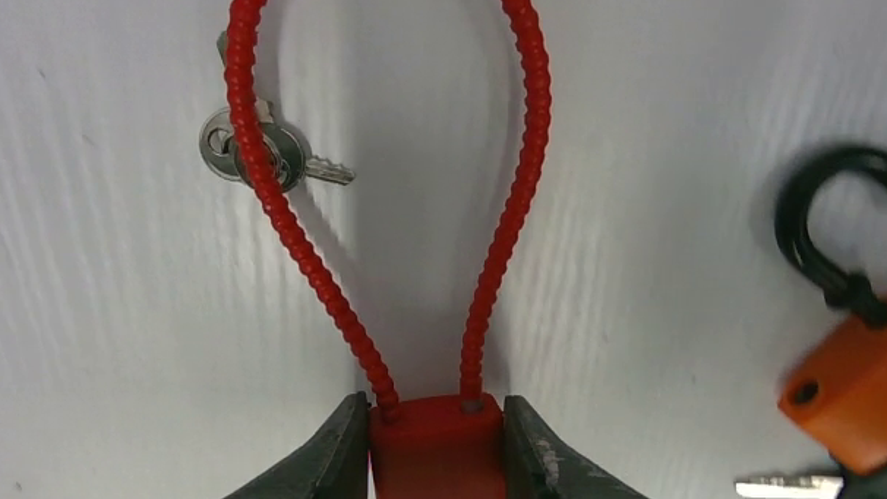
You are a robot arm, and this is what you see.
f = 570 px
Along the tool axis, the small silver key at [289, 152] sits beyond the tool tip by 1.1 inches.
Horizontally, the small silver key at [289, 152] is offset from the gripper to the left.
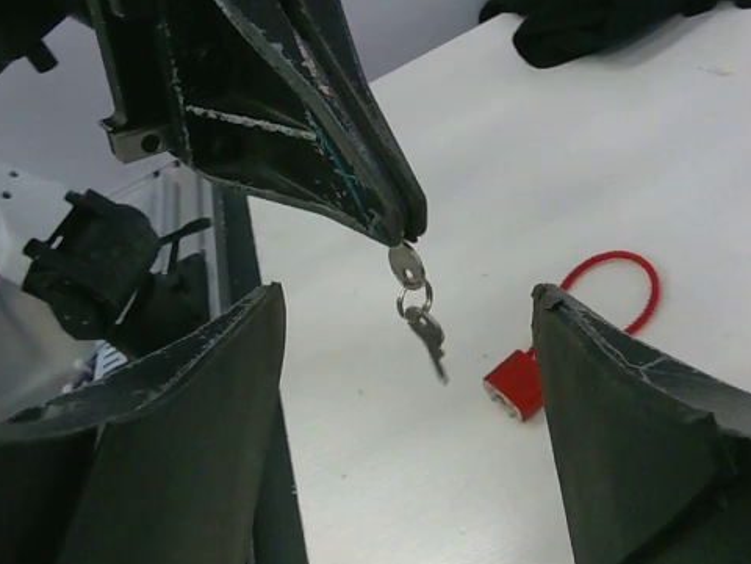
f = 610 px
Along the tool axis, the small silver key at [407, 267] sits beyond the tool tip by 0.6 inches.
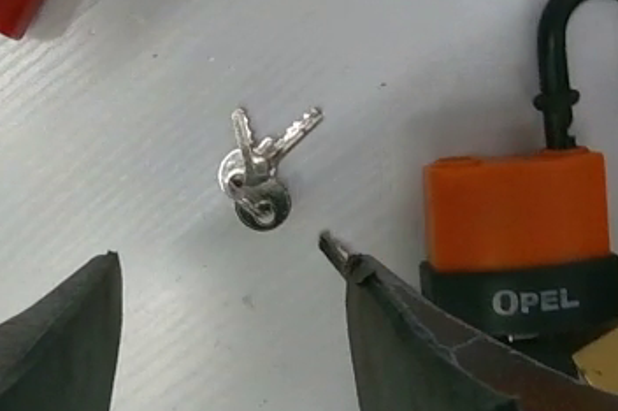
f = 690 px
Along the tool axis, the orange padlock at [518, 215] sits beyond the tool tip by 0.6 inches.
